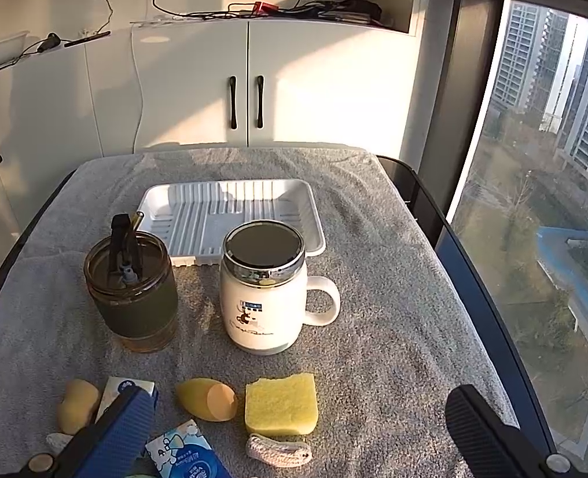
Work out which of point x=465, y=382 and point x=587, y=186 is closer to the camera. Point x=465, y=382 sits closer.
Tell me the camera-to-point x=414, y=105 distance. Approximately 81.8 centimeters.
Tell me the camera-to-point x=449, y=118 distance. 76.4 centimeters or so.
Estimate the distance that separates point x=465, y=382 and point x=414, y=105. About 70.1 centimeters, straight-line.
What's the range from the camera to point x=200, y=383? About 29.3 centimeters.
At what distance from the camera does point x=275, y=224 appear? Looks like 34.7 centimeters.
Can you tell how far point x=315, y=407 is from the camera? Somewhere near 29.1 centimeters.
